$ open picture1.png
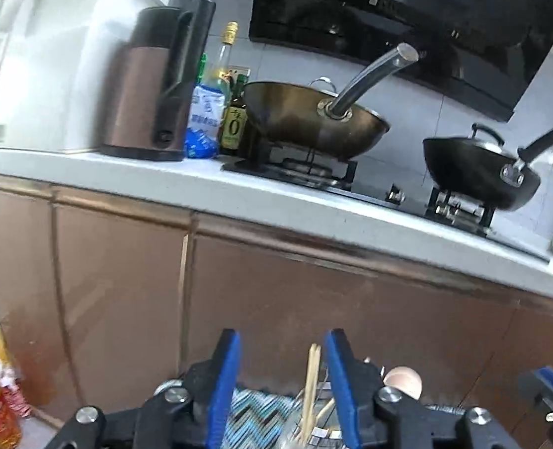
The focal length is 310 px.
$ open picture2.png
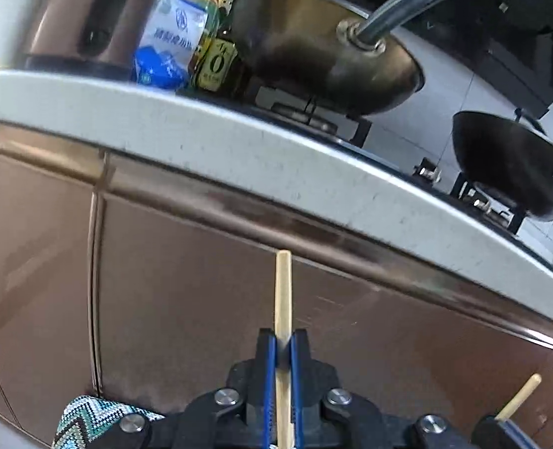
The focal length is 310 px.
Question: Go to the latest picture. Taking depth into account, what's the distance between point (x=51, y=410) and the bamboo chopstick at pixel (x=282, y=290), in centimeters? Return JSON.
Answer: {"value_cm": 51.8}

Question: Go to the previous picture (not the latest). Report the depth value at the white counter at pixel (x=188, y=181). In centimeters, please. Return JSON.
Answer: {"value_cm": 37.7}

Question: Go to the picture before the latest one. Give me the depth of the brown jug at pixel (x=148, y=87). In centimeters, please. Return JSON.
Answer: {"value_cm": 40.1}

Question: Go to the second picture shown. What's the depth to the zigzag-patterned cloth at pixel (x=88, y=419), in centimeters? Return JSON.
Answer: {"value_cm": 24.5}

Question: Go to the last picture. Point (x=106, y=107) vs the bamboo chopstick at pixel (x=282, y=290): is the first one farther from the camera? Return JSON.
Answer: {"value": true}

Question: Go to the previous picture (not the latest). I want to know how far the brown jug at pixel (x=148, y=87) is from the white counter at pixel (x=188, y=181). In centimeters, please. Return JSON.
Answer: {"value_cm": 17.7}

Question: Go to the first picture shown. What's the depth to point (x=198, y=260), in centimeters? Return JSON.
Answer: {"value_cm": 41.1}

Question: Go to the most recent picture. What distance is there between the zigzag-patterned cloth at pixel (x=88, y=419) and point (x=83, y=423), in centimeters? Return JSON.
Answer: {"value_cm": 1.1}

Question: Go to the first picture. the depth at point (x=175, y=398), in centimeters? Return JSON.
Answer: {"value_cm": 7.0}

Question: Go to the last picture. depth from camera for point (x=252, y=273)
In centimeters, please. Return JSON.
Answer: {"value_cm": 22.9}

